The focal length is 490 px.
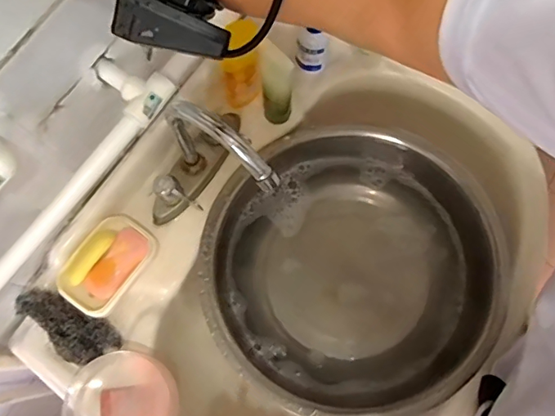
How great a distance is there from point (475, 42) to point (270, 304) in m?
0.504

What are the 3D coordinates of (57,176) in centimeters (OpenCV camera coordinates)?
(-24.4, -3.5, 54.1)

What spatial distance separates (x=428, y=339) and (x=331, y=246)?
0.181 meters

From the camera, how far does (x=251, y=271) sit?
68.5cm

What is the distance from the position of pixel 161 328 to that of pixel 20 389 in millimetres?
244

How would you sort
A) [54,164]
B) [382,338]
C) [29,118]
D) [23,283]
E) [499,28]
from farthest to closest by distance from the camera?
[382,338] > [23,283] > [54,164] > [29,118] > [499,28]

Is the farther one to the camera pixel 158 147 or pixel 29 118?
pixel 158 147

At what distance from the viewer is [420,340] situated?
0.644 metres

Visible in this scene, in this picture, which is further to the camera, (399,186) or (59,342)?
(399,186)

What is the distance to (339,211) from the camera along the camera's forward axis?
701 mm

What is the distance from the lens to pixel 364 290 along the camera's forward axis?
2.244 feet

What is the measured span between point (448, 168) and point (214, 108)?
0.328 m

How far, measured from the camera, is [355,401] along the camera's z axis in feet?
2.019

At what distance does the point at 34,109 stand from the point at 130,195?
0.684 feet

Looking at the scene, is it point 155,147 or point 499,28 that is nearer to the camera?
point 499,28

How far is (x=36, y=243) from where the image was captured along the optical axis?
57.2 centimetres

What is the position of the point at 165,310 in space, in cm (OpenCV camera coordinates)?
(-14.3, 13.1, 61.9)

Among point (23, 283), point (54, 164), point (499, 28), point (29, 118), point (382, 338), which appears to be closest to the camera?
point (499, 28)

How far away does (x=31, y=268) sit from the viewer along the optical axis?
23.88 inches

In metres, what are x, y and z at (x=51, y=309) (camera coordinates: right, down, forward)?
(-0.270, 0.121, 0.578)

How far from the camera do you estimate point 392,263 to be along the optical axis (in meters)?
0.681

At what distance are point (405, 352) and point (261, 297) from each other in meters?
0.207

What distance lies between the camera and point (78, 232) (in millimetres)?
610
